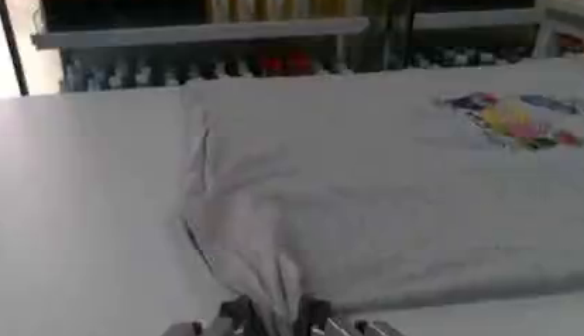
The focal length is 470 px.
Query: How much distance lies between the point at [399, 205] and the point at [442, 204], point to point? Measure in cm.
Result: 3.0
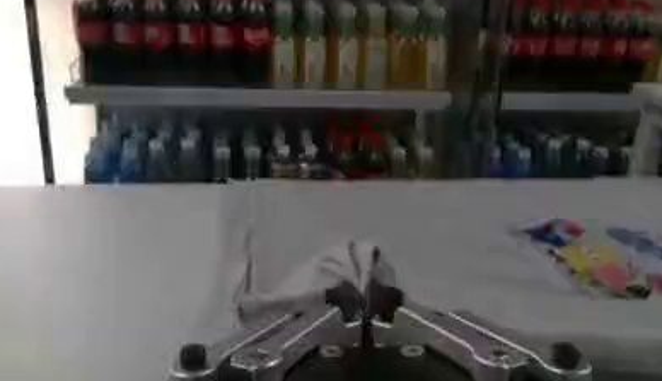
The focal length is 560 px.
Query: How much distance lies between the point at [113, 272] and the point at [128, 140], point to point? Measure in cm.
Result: 100.7
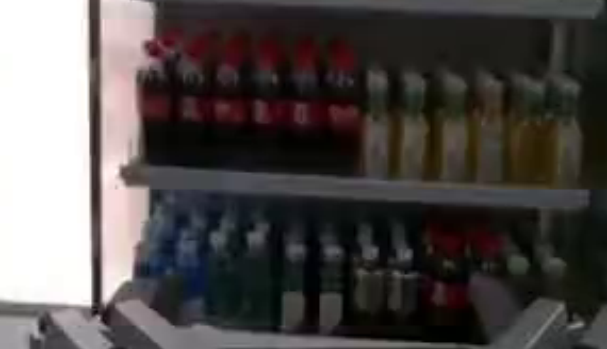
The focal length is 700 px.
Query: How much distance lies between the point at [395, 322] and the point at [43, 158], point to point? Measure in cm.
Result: 115.8
